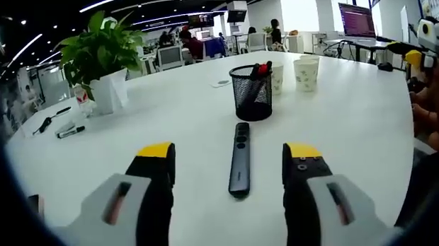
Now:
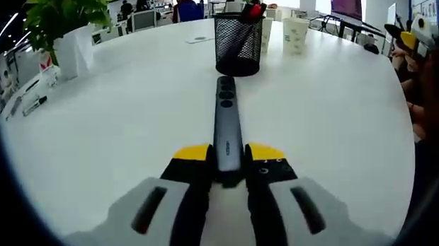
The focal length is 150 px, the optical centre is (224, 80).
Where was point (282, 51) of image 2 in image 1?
[294, 90]
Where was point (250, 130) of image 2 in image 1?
[256, 165]
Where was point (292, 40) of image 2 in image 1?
[303, 80]
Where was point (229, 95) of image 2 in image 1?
[243, 139]
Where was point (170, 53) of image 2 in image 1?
[198, 98]
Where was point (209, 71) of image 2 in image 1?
[229, 118]
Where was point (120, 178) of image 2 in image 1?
hidden
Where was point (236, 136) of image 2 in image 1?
[245, 168]
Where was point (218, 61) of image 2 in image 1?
[237, 107]
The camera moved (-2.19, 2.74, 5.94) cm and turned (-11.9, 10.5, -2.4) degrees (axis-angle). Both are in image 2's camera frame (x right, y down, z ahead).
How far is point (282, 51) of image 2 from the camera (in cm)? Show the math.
Same point in image 1: (294, 90)
Lens distortion: too large to triangulate
Estimated depth ≈ 36.2 cm
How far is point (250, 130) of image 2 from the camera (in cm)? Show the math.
Same point in image 1: (256, 165)
Lens distortion: too large to triangulate
Estimated depth ≈ 14.6 cm
